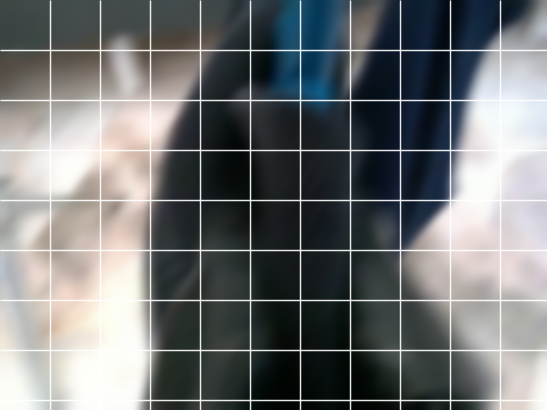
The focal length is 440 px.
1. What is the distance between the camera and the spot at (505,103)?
approx. 103.3cm
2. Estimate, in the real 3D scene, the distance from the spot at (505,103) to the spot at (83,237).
approx. 98.3cm
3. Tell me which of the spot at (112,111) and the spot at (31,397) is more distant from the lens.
the spot at (112,111)
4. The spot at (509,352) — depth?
approx. 71.9cm
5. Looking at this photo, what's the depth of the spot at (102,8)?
approx. 83.9cm
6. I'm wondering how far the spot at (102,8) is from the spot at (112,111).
approx. 28.8cm
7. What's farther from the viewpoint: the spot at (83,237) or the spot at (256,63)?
the spot at (83,237)
